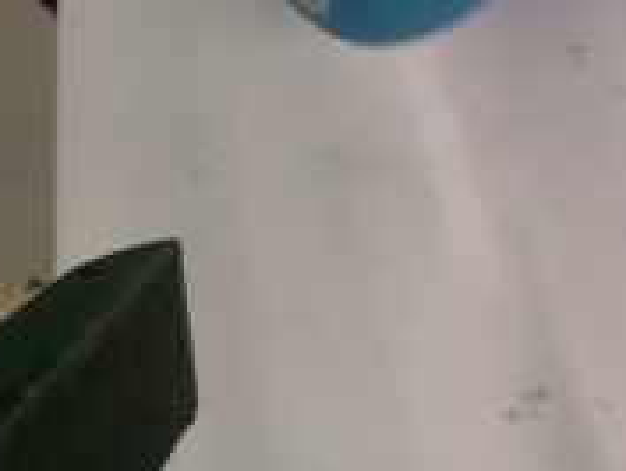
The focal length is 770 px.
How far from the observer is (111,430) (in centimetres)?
8.0

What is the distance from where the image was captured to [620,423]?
22.4 cm

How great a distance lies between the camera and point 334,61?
0.333 metres

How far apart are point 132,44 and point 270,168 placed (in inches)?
4.33

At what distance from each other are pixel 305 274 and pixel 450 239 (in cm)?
5.4

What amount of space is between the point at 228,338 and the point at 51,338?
0.210 m

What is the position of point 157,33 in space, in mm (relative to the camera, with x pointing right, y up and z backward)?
(-70, 94, -377)

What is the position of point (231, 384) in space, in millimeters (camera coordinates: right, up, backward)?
(-26, -51, -274)

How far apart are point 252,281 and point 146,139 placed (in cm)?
9.1

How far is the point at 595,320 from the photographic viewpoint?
242mm

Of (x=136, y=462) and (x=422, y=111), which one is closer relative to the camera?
(x=136, y=462)

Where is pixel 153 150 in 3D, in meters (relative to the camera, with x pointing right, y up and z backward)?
(-0.064, 0.036, -0.340)

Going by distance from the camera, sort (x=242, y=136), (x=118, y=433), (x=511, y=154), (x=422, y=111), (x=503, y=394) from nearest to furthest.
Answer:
(x=118, y=433) < (x=503, y=394) < (x=511, y=154) < (x=422, y=111) < (x=242, y=136)

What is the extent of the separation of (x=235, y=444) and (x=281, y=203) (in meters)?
0.092

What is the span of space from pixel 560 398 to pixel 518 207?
0.238 ft

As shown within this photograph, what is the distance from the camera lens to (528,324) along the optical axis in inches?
9.80

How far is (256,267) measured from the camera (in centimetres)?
29.4

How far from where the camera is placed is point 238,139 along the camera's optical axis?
327 mm

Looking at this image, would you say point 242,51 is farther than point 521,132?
Yes

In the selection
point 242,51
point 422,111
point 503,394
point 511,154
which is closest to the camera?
point 503,394

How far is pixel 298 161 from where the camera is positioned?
312 millimetres

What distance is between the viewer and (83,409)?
75 mm
